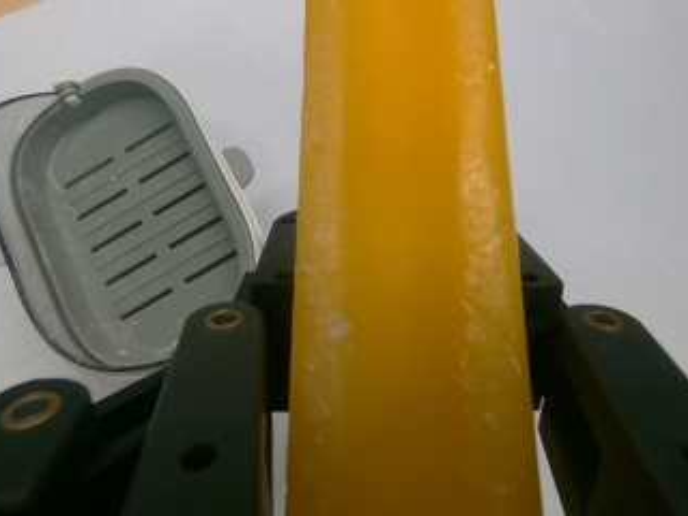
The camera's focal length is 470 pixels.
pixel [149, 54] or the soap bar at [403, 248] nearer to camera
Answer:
The soap bar at [403, 248].
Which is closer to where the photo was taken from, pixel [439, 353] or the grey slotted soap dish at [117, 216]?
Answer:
Pixel [439, 353].
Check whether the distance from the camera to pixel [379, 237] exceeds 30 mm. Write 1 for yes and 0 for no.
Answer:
1
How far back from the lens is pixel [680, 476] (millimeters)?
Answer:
49 mm.
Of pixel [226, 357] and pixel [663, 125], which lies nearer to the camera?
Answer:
Pixel [226, 357].
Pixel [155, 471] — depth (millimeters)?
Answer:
52 mm.
